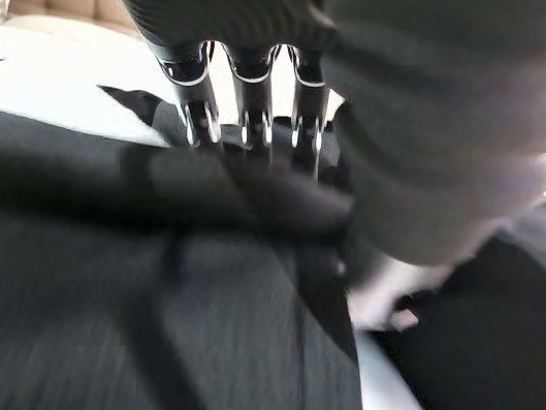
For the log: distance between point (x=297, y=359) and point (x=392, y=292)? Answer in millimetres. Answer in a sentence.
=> As the crow flies, point (x=297, y=359) to point (x=392, y=292) is 37 mm.
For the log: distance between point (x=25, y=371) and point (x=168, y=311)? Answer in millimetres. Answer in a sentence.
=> As the crow flies, point (x=25, y=371) to point (x=168, y=311) is 31 mm.
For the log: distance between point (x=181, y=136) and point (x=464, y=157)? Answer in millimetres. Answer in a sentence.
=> As the crow flies, point (x=181, y=136) to point (x=464, y=157) is 131 mm.
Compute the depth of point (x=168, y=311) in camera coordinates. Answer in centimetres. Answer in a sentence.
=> The camera is separated from point (x=168, y=311) by 8.4 cm.
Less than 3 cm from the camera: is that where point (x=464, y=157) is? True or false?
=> false
